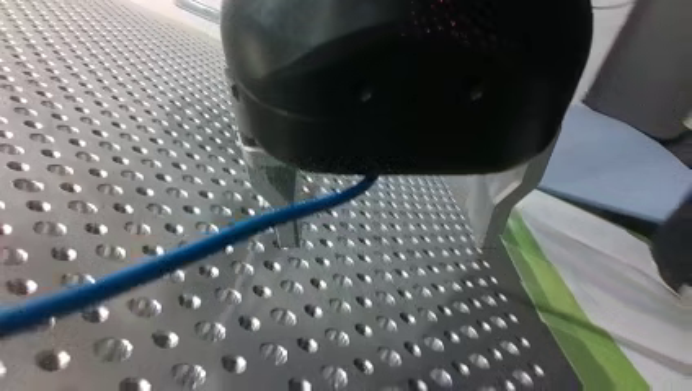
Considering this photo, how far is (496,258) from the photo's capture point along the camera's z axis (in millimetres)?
325

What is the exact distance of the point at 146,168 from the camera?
8.91 inches

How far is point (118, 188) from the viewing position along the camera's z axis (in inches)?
7.92

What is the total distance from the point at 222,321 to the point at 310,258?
6.7 cm

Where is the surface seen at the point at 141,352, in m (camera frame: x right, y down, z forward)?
(-0.055, 0.037, 0.129)

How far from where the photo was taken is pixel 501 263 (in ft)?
1.047

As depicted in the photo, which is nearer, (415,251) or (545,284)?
(415,251)

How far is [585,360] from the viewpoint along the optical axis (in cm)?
24.0

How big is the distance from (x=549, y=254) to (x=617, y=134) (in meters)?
0.778

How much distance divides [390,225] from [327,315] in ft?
0.411

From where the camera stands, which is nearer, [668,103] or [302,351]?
[302,351]

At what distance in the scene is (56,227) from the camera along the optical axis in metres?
0.163

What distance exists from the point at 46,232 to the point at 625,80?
1332 mm

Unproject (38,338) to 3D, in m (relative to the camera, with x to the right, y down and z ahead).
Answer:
(-0.076, 0.031, 0.120)

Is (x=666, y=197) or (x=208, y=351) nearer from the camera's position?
(x=208, y=351)

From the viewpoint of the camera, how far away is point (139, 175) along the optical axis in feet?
0.720

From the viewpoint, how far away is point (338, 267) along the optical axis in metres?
0.218
